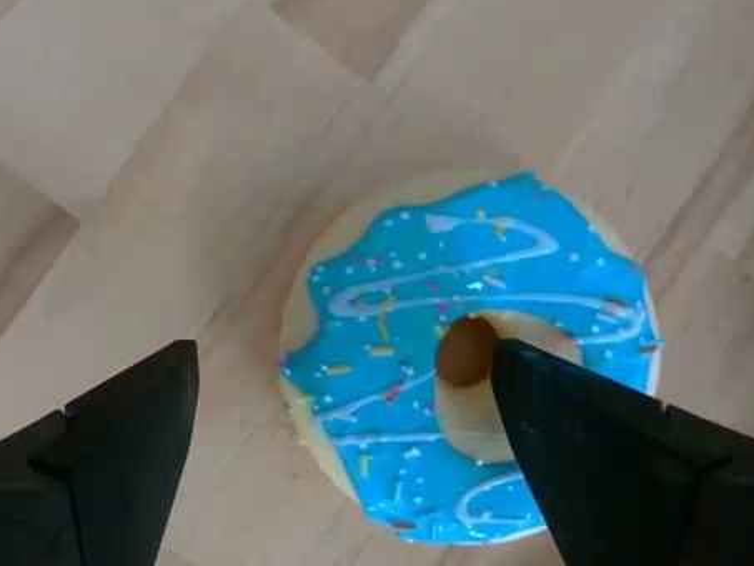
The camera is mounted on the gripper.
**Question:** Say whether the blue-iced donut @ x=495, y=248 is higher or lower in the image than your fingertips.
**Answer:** higher

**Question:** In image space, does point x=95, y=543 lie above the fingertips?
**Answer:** no

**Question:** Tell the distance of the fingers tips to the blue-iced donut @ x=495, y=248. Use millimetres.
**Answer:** 36

